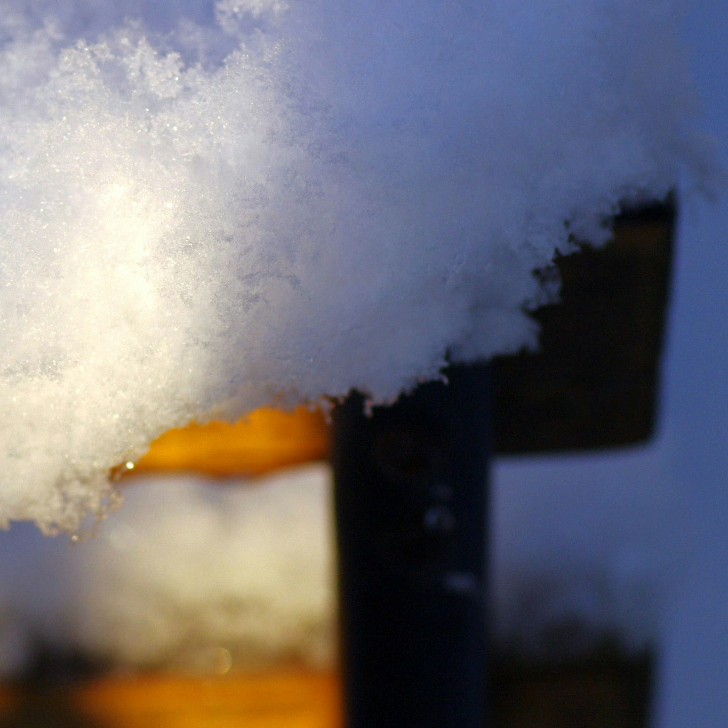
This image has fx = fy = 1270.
Range to the wooden plank at (238, 445) in millimeters? Answer: 472 mm.
